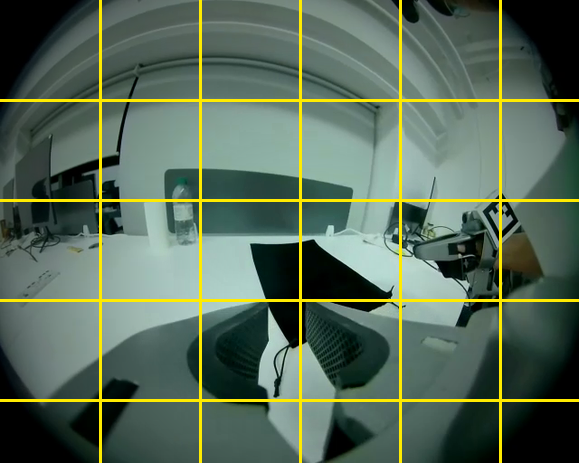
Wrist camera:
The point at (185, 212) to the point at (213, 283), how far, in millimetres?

262

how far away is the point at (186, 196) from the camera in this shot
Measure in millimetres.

366

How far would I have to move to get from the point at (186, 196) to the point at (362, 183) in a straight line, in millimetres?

1103

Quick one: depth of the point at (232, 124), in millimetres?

584

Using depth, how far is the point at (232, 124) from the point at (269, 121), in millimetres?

203

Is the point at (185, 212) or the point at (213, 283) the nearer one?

point at (213, 283)

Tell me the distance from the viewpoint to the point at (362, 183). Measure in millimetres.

955

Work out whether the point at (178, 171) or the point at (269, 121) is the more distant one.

point at (269, 121)

